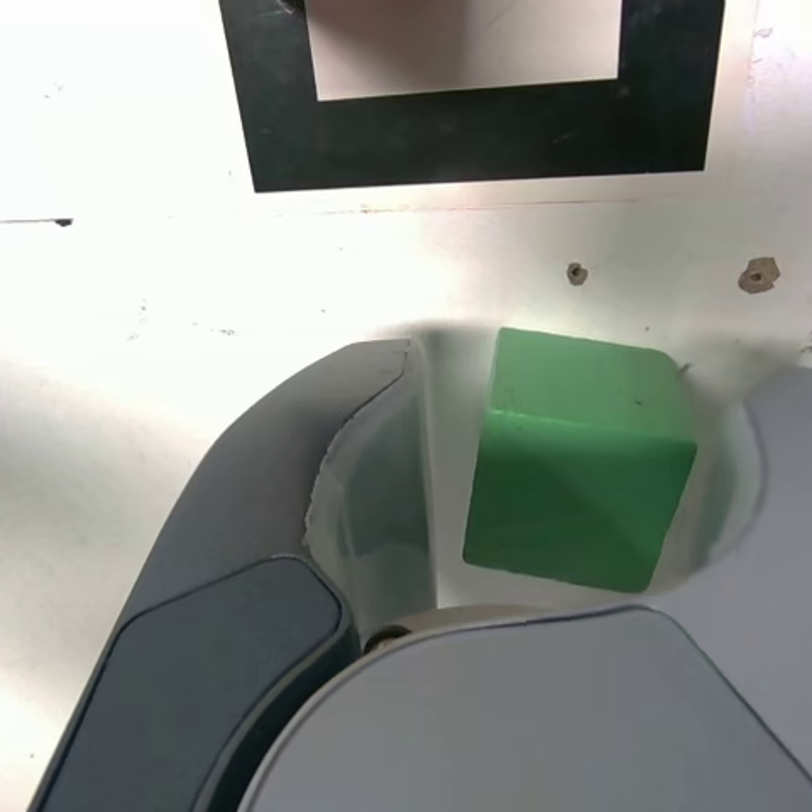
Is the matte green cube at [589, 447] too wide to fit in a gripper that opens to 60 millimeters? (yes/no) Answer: No
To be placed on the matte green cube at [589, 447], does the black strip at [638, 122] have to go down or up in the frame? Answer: Down
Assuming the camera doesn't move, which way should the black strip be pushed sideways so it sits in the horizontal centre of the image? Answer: Left
